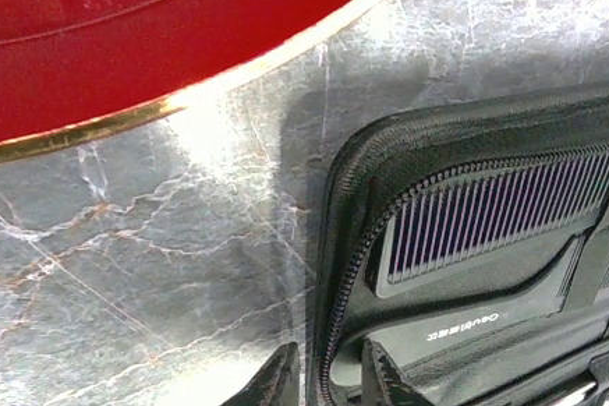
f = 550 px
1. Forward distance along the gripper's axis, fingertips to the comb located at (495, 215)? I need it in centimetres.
roughly 2.5 cm
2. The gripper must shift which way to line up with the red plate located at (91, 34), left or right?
left
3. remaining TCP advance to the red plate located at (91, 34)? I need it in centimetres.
roughly 0.6 cm
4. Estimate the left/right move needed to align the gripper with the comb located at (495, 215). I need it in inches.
right by 1.7 in
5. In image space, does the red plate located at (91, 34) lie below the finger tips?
no
